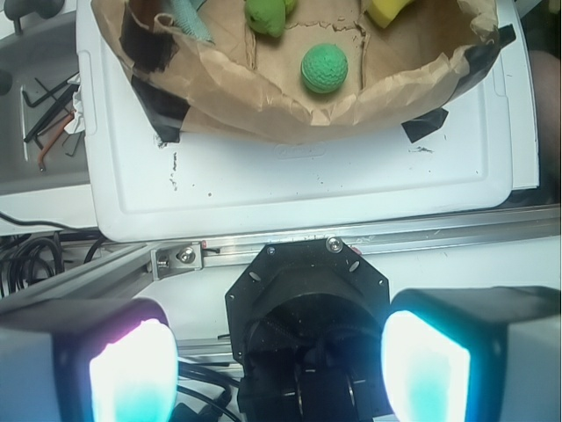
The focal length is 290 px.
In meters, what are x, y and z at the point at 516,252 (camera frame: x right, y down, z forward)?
(0.243, 0.037, 0.263)

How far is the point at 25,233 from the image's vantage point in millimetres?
301

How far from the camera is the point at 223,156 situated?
284 mm

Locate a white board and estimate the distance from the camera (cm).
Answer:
(334, 176), 27.5 cm

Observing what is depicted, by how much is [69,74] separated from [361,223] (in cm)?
35.3

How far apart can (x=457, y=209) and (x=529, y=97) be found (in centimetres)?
14.3

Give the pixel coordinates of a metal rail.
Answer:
(369, 232)

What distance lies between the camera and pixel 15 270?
0.300 m

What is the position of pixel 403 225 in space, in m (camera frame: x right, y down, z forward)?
(0.129, 0.010, 0.271)

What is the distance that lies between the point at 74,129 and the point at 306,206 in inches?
10.32

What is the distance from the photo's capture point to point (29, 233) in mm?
301

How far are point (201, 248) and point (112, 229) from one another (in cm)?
9.5

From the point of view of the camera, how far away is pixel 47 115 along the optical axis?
305mm

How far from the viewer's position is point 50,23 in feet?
1.013

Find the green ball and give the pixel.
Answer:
(324, 69)

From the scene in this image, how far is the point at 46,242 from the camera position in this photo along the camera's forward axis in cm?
29.8

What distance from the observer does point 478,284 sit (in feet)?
0.868
